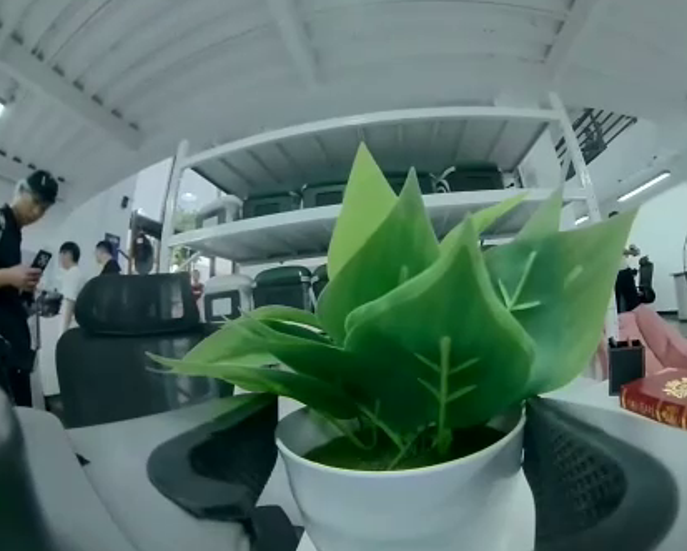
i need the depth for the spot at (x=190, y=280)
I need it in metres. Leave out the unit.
0.66

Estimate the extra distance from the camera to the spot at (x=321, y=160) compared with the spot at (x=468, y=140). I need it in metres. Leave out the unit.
0.24

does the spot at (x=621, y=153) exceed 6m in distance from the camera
Nope

